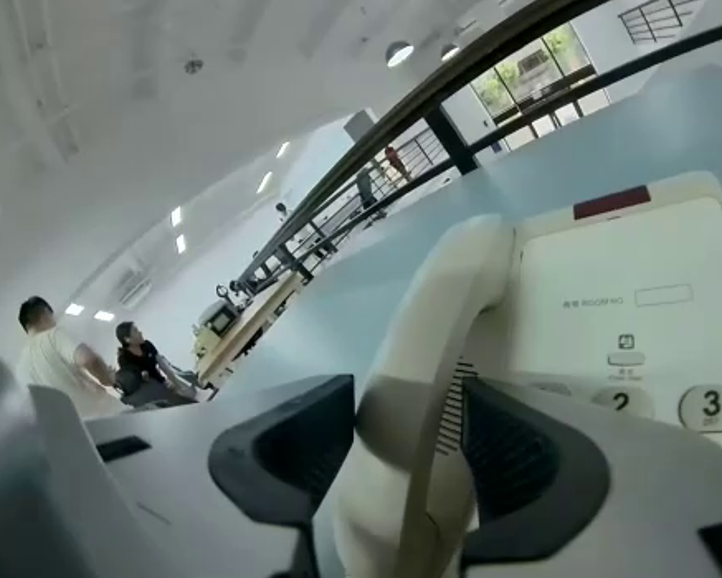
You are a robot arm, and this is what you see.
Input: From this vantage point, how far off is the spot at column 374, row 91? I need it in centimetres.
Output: 462.4 cm.
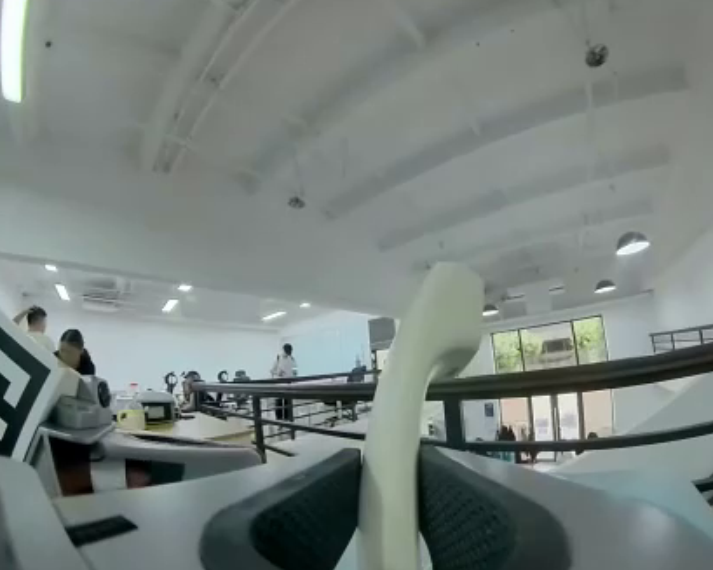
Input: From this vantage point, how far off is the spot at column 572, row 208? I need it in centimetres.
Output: 369.7 cm.
